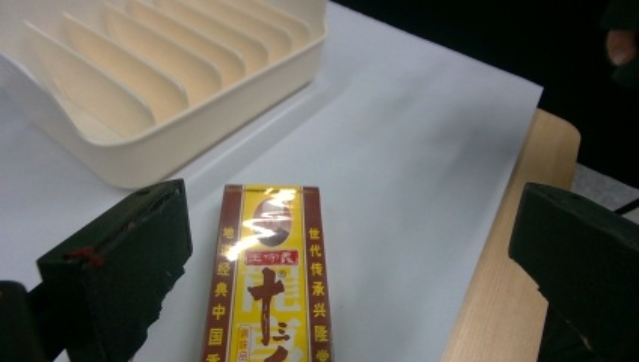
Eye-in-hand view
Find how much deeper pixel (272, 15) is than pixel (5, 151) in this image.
6.0 centimetres
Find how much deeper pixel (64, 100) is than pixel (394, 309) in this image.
6.7 centimetres
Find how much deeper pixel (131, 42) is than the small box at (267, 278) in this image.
8.3 centimetres
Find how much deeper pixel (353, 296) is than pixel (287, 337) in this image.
4.2 centimetres
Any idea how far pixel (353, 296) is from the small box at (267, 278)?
5.6 centimetres
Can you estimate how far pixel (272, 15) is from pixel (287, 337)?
25.6 centimetres
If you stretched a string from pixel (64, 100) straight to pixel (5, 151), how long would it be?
5.6 centimetres
